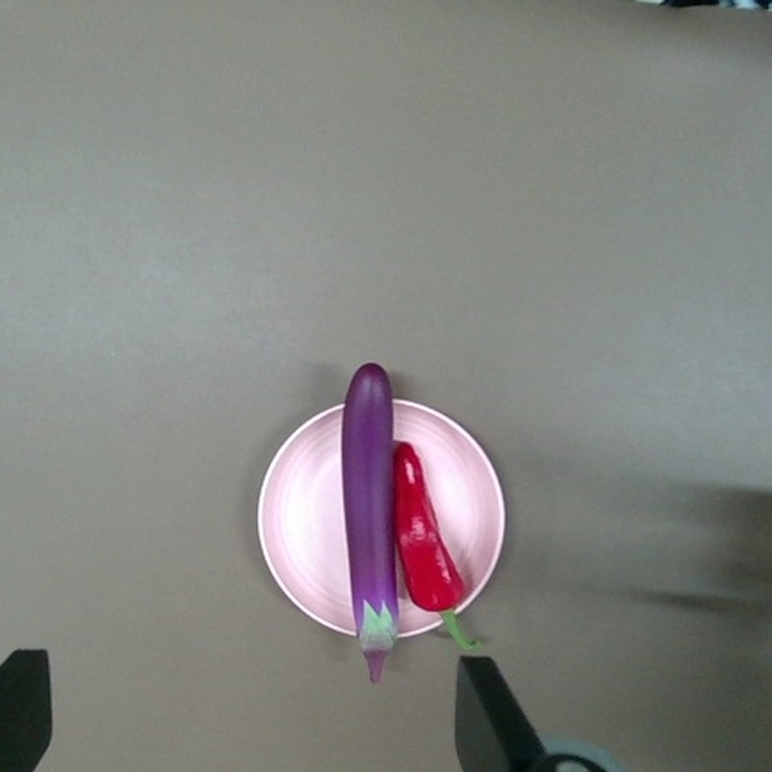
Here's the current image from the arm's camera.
how should u move the fingers to reach the purple eggplant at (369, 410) (side, height, depth)
Use a full sentence.
Relative to the gripper's fingertips, the purple eggplant is positioned 6.3 cm to the right, 4.9 cm up and 35.6 cm forward.
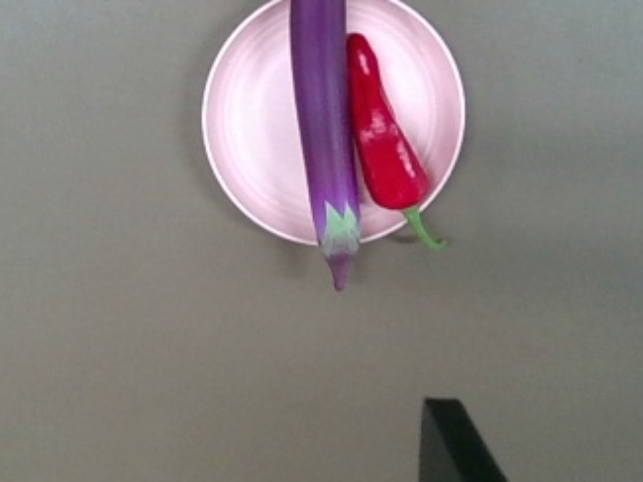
how should u move the fingers to reach the pink plate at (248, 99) (side, height, depth)
Use a full sentence.
Relative to the gripper's fingertips, the pink plate is positioned 1.3 cm to the right, 6.5 cm up and 43.2 cm forward.
